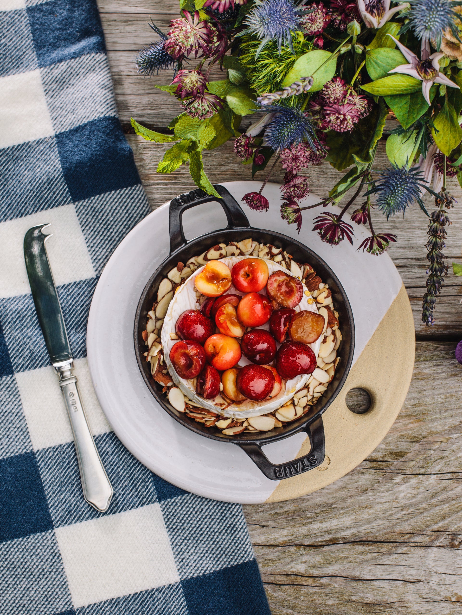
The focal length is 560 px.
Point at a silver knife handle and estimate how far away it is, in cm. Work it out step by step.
Location: (85, 444)
Edges: (63, 365), (103, 512)
Size in pixels = sqrt((103 - 63)^2 + (512 - 365)^2) = 152 px
Physical size ≈ 11.2 cm
Distance = focal length * physical size / size in pixels = 560 * 11.2 / 152 = 41.3 cm
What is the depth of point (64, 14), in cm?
43.3
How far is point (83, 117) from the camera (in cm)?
43.0
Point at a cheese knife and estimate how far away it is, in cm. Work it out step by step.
Location: (63, 366)
Edges: (29, 229), (103, 512)
Size in pixels = sqrt((103 - 29)^2 + (512 - 229)^2) = 293 px
Physical size ≈ 21.7 cm
Distance = focal length * physical size / size in pixels = 560 * 21.7 / 293 = 41.5 cm
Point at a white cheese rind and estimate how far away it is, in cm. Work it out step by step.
Location: (186, 385)
Edges: (179, 287), (276, 407)
Size in pixels = sqrt((276 - 179)^2 + (407 - 287)^2) = 154 px
Physical size ≈ 10.9 cm
Distance = focal length * physical size / size in pixels = 560 * 10.9 / 154 = 39.6 cm
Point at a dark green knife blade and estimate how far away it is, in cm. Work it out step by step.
Location: (46, 296)
Edges: (31, 228), (60, 362)
Size in pixels = sqrt((60 - 31)^2 + (362 - 228)^2) = 137 px
Physical size ≈ 10.2 cm
Distance = focal length * physical size / size in pixels = 560 * 10.2 / 137 = 41.7 cm
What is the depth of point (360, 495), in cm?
44.9
